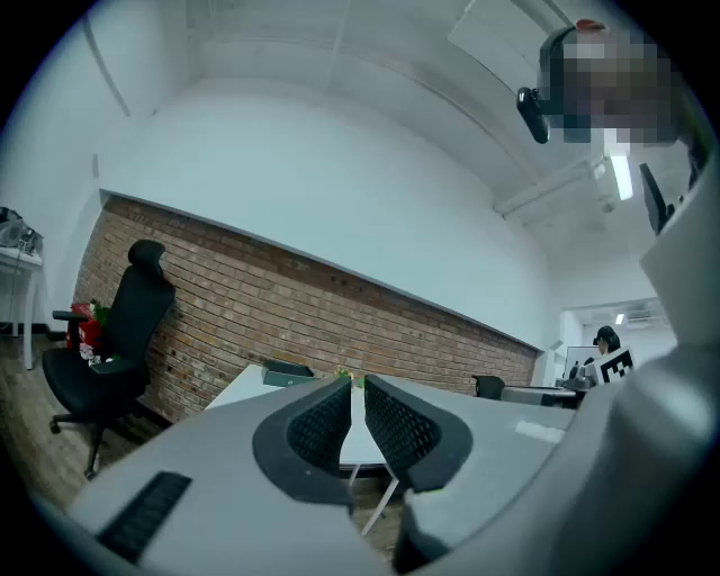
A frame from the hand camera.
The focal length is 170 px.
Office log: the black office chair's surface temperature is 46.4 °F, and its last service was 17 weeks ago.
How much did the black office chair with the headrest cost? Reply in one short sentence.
I can't tell the chair's price from a photo.
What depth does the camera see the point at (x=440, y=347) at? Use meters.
1.264 m.
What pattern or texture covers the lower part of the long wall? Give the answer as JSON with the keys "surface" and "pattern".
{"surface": "lower wall", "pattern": "rows of brick"}
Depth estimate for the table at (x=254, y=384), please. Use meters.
0.636 m.
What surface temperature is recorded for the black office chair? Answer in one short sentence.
The chair's recorded surface temperature is 46.4 °F.
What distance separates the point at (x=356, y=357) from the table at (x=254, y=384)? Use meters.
0.610 m.
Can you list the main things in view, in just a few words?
Office chair, white tables, brick wall, gripper, people
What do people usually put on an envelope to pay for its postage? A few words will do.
A postage stamp
